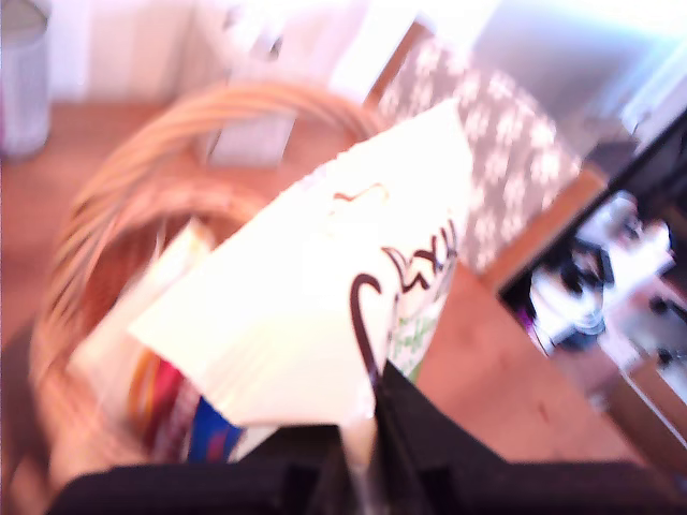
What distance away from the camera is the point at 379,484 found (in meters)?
0.096

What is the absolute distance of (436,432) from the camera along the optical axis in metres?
0.088

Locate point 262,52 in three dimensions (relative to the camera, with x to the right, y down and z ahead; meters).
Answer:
(-0.099, -0.236, 0.544)

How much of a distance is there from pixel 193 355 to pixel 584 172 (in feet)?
1.769

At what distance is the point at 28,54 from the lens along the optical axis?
391 millimetres

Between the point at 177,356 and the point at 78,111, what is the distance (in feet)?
1.784

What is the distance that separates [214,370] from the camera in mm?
84

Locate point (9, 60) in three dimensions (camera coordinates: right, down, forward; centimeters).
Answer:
(-26.6, -15.8, 37.7)

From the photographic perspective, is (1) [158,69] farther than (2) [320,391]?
Yes

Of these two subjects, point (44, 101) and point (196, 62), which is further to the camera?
point (196, 62)

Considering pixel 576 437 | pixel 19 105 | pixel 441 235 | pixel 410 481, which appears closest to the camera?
pixel 410 481

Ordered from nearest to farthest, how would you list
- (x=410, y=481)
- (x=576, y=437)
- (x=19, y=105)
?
(x=410, y=481), (x=19, y=105), (x=576, y=437)

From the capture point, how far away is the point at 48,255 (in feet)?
1.323

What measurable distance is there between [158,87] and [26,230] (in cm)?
22.9

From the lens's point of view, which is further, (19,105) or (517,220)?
(517,220)

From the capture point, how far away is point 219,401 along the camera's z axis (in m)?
0.083

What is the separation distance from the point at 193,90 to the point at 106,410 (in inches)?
16.54

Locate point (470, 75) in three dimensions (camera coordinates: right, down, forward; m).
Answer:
(0.150, -0.235, 0.611)

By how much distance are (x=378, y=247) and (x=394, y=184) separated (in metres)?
0.019

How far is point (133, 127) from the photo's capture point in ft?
1.835

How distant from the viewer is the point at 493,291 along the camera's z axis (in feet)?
1.987

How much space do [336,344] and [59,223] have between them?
42.7 centimetres

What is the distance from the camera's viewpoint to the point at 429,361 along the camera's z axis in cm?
48.5
